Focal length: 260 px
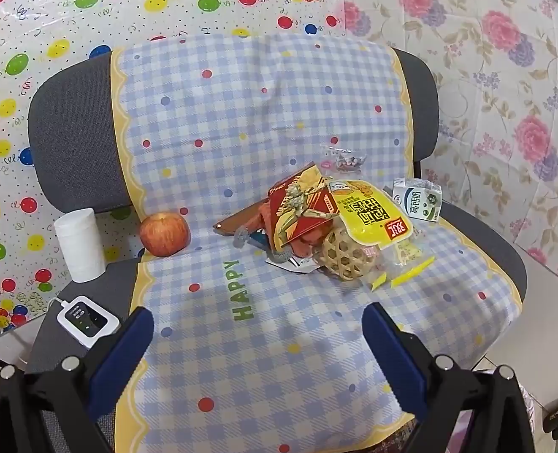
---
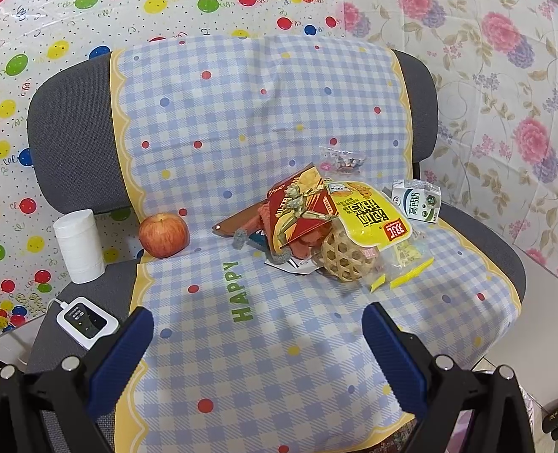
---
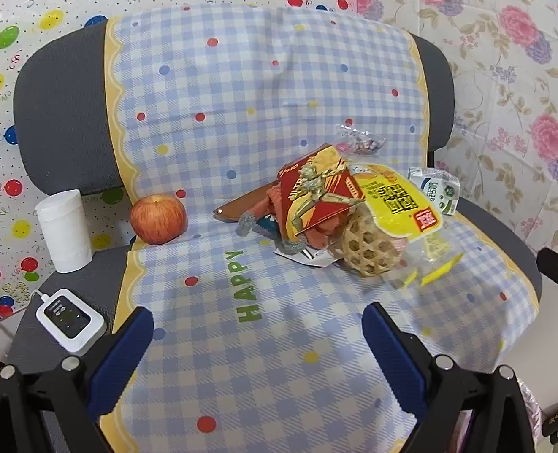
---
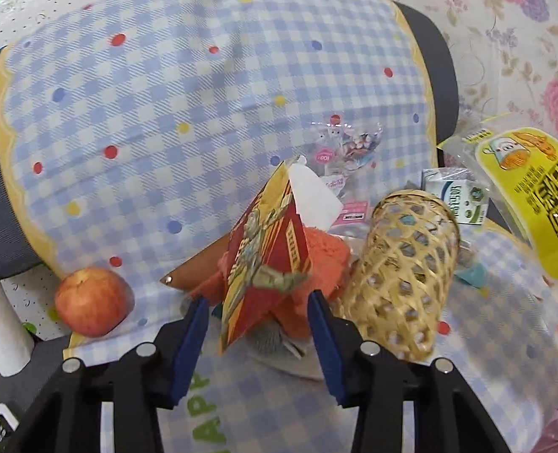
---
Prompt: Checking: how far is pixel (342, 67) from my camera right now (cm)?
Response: About 27.3 cm.

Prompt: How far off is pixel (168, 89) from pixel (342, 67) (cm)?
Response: About 20.7 cm.

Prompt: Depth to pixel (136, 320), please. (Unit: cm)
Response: About 22.8 cm.

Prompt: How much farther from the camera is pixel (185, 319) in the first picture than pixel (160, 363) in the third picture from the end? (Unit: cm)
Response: 5.2 cm.

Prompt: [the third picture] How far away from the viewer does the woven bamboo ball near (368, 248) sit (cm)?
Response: About 25.0 cm.

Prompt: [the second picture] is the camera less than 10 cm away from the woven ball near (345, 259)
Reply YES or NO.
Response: NO.

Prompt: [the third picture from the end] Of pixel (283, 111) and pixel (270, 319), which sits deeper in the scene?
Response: Pixel (283, 111).

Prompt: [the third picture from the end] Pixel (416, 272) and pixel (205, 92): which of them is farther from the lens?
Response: Pixel (205, 92).

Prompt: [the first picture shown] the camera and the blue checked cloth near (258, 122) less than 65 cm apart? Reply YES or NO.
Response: YES.

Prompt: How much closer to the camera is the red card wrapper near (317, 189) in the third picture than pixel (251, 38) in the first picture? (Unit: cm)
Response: 7.1 cm.

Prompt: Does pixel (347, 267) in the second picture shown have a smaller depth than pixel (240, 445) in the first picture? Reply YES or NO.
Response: NO.

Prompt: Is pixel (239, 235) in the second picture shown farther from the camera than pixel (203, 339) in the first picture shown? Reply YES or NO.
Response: YES.

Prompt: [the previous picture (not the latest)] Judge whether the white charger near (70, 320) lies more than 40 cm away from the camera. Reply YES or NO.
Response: NO.

